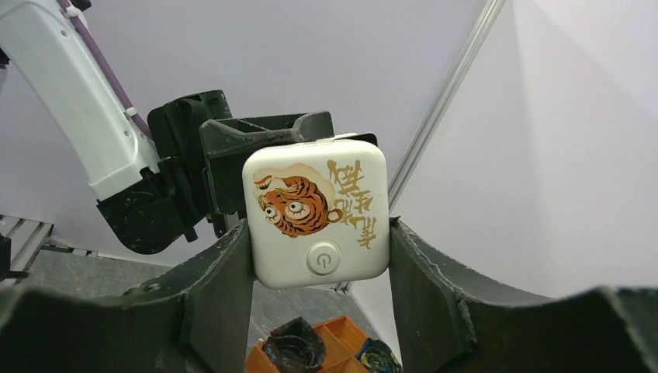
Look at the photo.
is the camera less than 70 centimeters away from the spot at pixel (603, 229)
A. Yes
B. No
A. Yes
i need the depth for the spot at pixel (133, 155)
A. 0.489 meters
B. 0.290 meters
B. 0.290 meters
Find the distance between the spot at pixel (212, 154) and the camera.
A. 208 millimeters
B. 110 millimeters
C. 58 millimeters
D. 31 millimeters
A. 208 millimeters
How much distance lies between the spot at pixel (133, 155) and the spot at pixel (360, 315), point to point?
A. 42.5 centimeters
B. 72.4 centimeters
B. 72.4 centimeters
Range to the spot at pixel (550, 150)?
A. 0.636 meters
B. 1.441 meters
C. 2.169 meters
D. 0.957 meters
A. 0.636 meters
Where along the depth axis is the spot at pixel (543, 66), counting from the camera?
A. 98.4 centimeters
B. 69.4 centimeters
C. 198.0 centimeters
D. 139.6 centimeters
B. 69.4 centimeters
